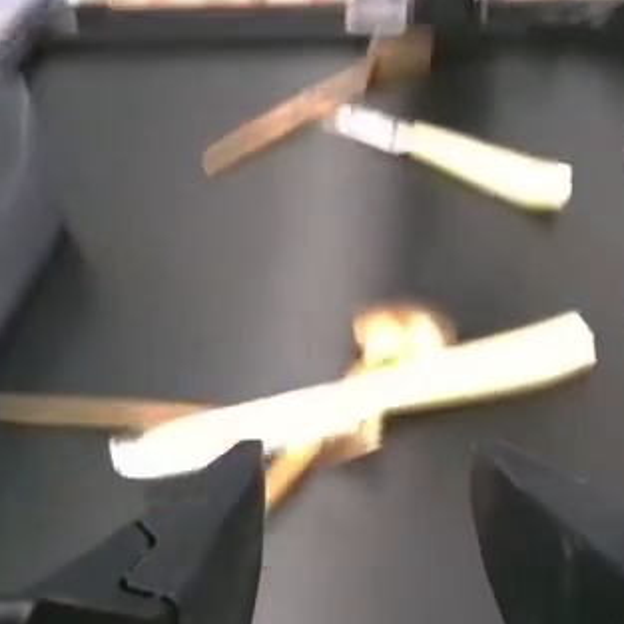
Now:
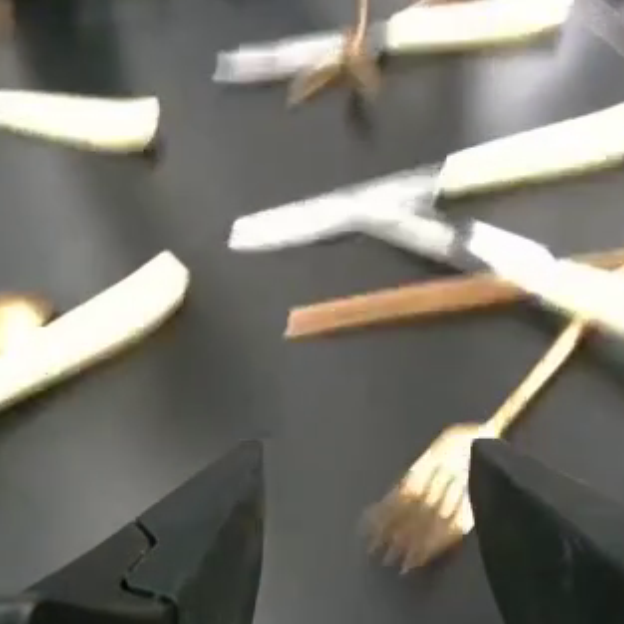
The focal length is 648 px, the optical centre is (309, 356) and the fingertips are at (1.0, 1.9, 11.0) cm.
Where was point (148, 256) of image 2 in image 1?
[555, 311]
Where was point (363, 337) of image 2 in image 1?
out of view
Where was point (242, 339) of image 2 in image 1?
out of view
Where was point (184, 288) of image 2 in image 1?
[593, 353]
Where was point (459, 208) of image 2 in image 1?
out of view
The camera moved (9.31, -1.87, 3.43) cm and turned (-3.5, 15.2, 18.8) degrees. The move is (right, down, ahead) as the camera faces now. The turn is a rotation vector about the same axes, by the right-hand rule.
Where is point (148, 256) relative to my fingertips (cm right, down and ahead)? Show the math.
Match in image 1: (555, 311)
Lens distortion: small
Without the rotation = (555, 311) rotated by (3.5, -15.2, -18.8) degrees = (345, 229)
Shift in x = 345 - 148 = 197 px
Pixels from centre = 345 - 309 = 36 px
Depth = (focal length * move right - pixels from centre * move ahead) / shift = (648 * 9.31 - 36 * 3.43) / 197 = (6032.88 - 123.48) / 197 = 5909.4 / 197 = 30.0 cm
Right of the camera = (x - centre x) * depth / focal length = (148 - 309) * 30.0 / 648 = -7.5 cm
Down from the camera = (y - centre y) * depth / focal length = (256 - 356) * 30.0 / 648 = -4.6 cm
From the fingertips = (right, down, depth) - fingertips = (-7.5, -4.6, 30.0) - (1.0, 1.9, 11.0) = (-8.5, -6.5, 19.0) cm
Would the fingertips close on that exact spot? no
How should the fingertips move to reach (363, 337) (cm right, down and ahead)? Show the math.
Match in image 1: out of view, so can't triangulate
Estimated depth ~ 26.7 cm
Right of the camera = (x - centre x) * depth / focal length = (363 - 309) * 26.7 / 648 = 2.2 cm
Down from the camera = (y - centre y) * depth / focal length = (337 - 356) * 26.7 / 648 = -0.8 cm
From the fingertips = (right, down, depth) - fingertips = (2.2, -0.8, 26.7) - (1.0, 1.9, 11.0) = (1.2, -2.7, 15.7) cm
Would the fingertips close on that exact spot? no
